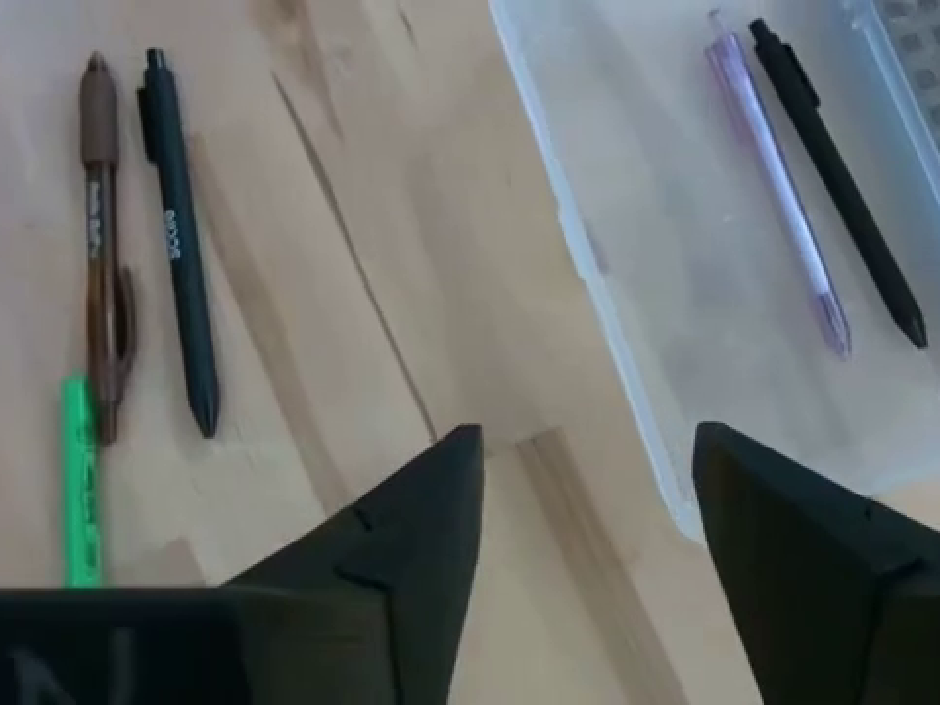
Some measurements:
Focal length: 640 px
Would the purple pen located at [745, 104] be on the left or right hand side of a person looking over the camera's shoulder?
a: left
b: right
b

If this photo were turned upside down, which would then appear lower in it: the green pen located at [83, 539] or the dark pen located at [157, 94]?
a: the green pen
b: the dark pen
b

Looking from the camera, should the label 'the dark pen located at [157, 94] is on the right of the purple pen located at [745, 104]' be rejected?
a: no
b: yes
b

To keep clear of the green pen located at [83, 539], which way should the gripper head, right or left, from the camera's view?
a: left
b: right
b

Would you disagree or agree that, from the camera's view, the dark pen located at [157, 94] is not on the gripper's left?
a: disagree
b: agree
a

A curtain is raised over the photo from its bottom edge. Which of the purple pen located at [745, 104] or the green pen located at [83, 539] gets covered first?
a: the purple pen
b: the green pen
b

